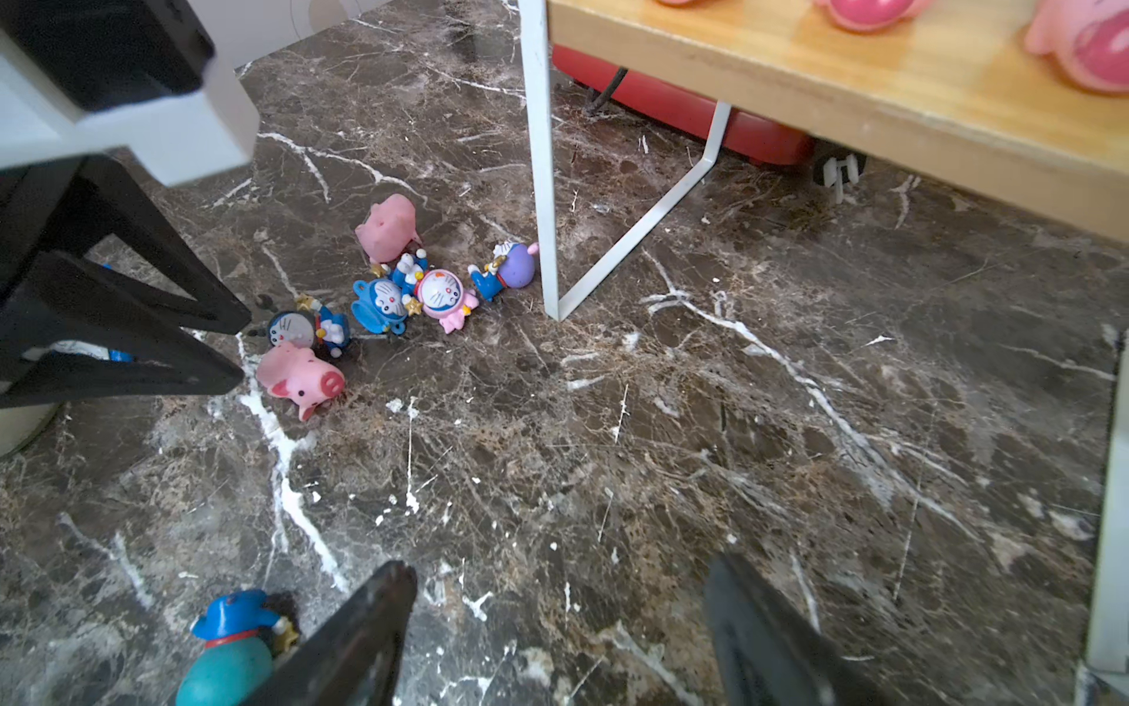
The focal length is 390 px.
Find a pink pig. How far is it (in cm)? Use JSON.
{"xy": [291, 373], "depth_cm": 21.3}
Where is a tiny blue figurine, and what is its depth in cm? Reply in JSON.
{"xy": [378, 307], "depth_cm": 24.1}
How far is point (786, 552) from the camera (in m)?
0.186
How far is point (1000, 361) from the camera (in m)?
0.233
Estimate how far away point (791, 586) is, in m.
0.179
